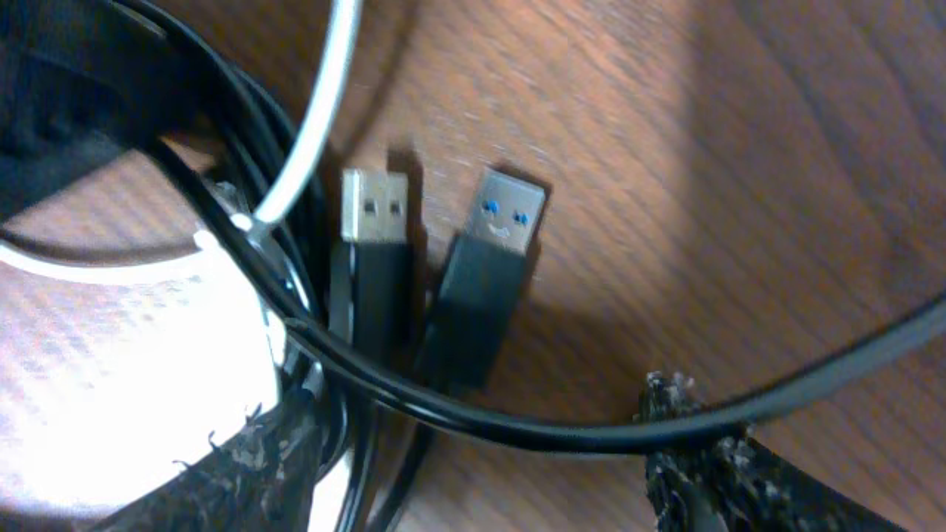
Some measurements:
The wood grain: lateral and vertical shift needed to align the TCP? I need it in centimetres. Right by 5.0 cm / up by 5.8 cm
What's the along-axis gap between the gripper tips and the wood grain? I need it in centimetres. 2.4 cm
